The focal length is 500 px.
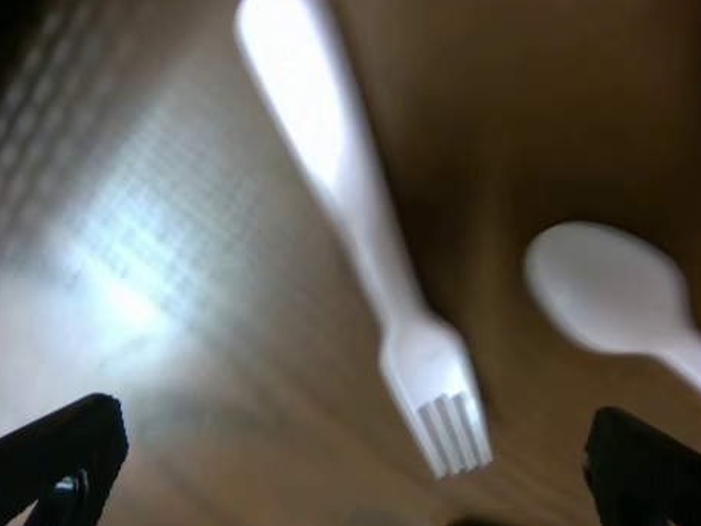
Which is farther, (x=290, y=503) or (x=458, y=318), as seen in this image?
(x=290, y=503)

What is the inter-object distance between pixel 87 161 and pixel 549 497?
199 millimetres

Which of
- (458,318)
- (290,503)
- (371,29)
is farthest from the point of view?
(290,503)

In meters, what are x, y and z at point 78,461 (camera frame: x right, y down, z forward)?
(-0.046, 0.033, 0.083)

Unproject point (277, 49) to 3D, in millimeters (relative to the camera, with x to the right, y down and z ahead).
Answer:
(-21, -60, 139)

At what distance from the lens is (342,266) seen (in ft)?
0.53

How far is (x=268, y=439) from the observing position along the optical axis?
183 mm

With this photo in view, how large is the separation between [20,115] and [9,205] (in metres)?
0.03

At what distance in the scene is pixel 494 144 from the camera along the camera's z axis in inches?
5.73

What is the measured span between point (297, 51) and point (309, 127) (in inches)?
0.84

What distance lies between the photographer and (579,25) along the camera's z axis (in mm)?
134

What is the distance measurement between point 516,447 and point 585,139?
0.11m

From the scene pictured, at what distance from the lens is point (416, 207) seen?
153mm

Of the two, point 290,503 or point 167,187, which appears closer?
point 167,187

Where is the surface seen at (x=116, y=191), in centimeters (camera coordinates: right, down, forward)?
(-7.4, -2.3, 15.7)

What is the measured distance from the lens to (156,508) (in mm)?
197

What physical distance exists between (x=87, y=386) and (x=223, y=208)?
87mm

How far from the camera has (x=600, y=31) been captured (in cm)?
13.4

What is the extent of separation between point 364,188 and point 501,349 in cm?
7.1

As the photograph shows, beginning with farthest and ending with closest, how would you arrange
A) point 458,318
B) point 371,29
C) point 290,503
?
1. point 290,503
2. point 458,318
3. point 371,29

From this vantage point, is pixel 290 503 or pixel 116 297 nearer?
pixel 116 297

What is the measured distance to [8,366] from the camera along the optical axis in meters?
0.18

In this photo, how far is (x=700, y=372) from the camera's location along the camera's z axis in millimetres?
162
